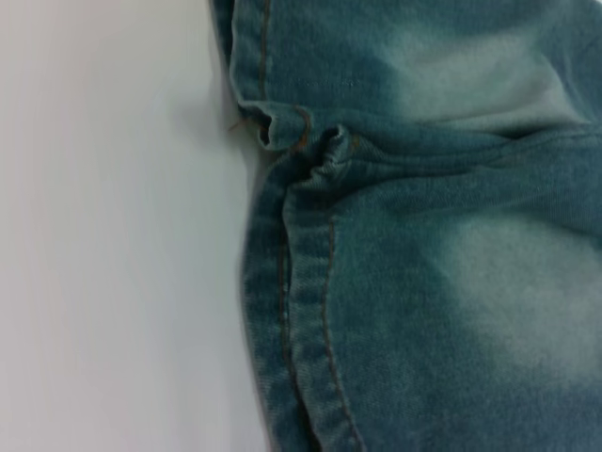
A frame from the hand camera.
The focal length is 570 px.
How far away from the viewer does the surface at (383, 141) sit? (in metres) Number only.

0.23

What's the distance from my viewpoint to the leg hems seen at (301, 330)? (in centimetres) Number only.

20

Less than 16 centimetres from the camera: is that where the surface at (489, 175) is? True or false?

false

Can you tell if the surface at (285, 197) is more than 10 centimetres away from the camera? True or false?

true

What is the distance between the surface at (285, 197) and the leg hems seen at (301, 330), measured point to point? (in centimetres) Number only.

5

